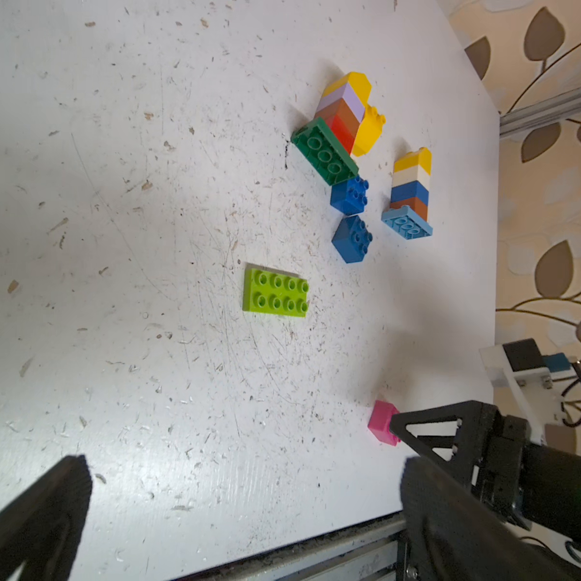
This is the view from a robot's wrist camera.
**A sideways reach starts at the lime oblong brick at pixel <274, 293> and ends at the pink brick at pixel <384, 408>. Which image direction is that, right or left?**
right

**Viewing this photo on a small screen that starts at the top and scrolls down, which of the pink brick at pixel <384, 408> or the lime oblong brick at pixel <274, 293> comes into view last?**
the pink brick

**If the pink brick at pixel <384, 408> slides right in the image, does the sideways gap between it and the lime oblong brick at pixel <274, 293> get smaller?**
no

